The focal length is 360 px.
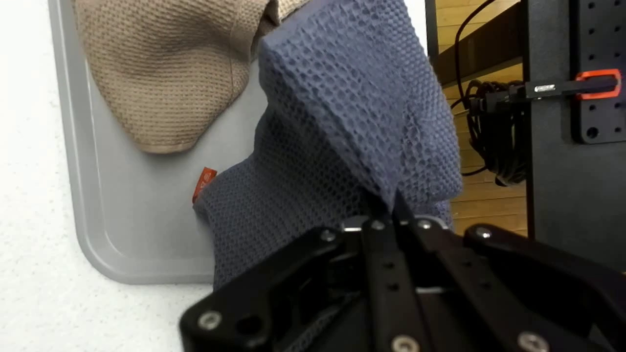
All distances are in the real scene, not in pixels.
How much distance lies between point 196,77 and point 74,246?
230 millimetres

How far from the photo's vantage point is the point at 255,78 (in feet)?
1.140

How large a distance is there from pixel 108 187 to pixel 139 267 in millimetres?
89

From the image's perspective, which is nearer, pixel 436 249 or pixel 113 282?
pixel 436 249

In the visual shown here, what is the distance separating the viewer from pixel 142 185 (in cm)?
36.6

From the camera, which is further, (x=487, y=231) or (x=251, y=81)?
(x=251, y=81)

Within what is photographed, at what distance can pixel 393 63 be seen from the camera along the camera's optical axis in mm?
153

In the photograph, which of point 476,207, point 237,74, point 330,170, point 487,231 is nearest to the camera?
point 487,231

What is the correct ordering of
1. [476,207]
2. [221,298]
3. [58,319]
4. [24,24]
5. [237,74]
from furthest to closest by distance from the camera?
[476,207], [58,319], [24,24], [237,74], [221,298]

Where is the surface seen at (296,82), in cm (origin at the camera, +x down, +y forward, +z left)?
(-3.3, 13.1, 0.7)

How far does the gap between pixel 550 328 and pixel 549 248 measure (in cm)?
4.2

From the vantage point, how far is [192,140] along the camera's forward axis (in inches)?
13.20

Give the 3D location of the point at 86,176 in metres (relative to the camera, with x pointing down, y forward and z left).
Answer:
(0.005, 0.358, 0.230)

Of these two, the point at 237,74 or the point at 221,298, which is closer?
the point at 221,298

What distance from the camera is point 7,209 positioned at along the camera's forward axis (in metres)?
0.376

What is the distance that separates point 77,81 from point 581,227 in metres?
0.551

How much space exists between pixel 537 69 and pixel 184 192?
392mm

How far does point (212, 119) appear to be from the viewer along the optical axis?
0.340m

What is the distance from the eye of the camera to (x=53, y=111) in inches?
14.26

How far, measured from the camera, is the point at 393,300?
8.2 centimetres

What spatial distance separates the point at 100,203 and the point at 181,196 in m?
0.084

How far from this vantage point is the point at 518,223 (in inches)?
47.92

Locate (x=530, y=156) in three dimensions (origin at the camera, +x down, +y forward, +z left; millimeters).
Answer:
(-17, 392, -235)
